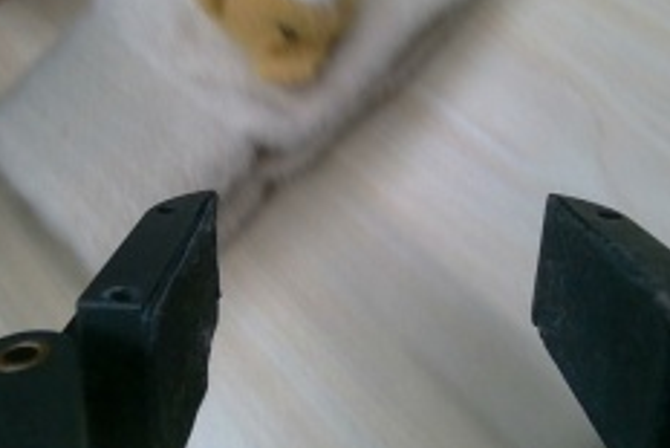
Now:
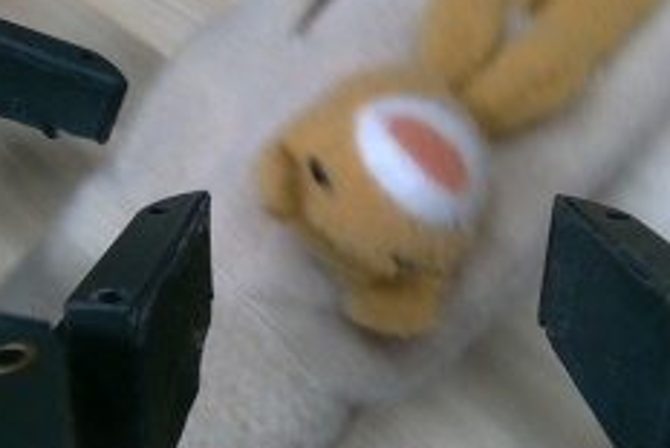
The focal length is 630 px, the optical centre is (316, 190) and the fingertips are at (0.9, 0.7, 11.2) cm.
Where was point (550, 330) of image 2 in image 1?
[542, 330]
